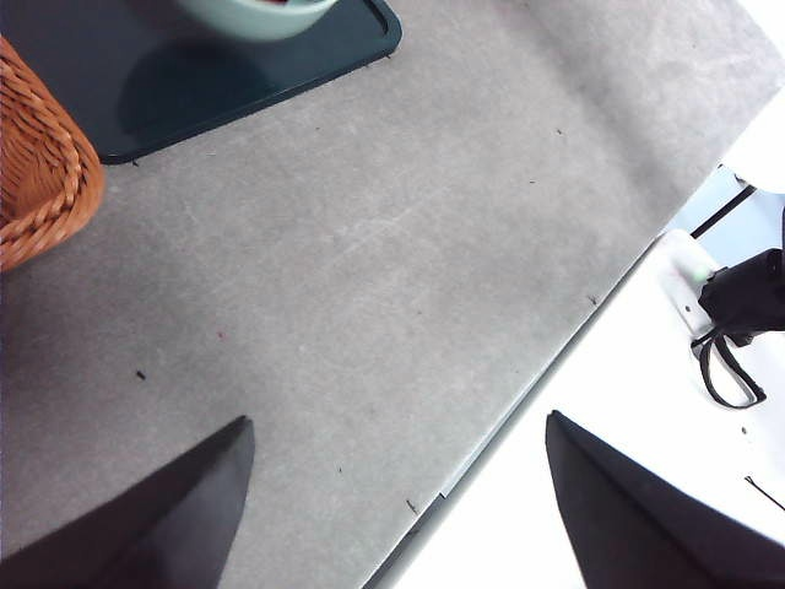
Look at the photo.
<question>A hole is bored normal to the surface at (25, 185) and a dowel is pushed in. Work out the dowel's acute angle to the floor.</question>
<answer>Around 25°.</answer>
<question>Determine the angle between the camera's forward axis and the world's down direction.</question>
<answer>Around 33°.</answer>
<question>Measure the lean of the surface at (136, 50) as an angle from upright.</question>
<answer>Around 90°.</answer>
